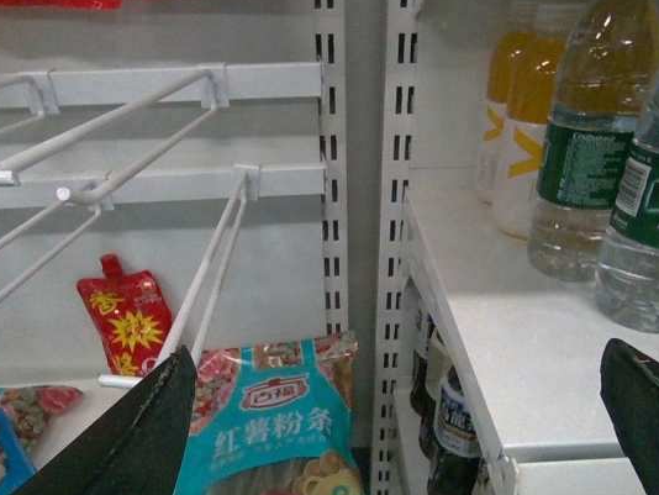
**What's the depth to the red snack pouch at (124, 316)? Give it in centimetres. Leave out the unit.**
57

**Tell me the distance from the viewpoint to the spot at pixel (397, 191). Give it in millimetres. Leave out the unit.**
544

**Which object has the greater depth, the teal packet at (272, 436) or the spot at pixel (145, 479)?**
teal packet at (272, 436)

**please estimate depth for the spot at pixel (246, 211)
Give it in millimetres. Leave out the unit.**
539

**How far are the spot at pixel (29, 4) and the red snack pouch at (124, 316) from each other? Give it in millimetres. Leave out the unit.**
319

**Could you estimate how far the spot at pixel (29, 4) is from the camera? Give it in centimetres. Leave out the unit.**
41

